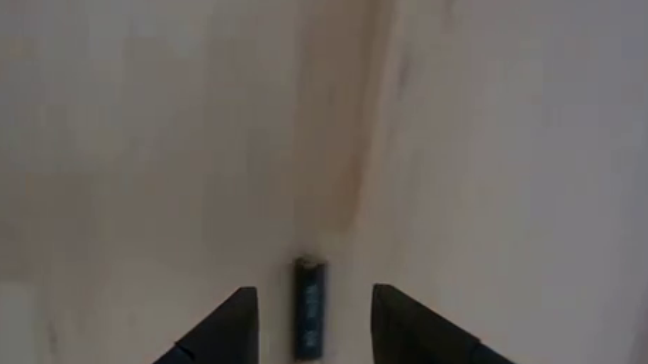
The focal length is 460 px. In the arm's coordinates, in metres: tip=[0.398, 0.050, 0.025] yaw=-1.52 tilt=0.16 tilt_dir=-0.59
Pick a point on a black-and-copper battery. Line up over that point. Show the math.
Black-and-copper battery: pixel (309, 268)
Where the gripper would land: (286, 263)
Gap right in the picture ~ 0.006 m
Gap up in the picture ~ 0.000 m
Picture right, in the arm's axes = (cos(yaw), sin(yaw)) = (cos(-1.52), sin(-1.52)) = (0.051, -0.999)
Picture up, in the arm's axes = (-sin(yaw), cos(yaw)) = (0.999, 0.051)
Move = gap right * picture right + gap up * picture up = 0.006 * (0.051, -0.999) + 0.000 * (0.999, 0.051) = (0.000, -0.006) m
Goal = tip + move = (0.398, 0.050) + (0.000, -0.006) = (0.398, 0.044) m
Length of the move = sqrt(0.000**2 + (-0.006)**2) = 0.006 m
Lined up already (within 0.02 m)? 0.006 < 0.02, so yes
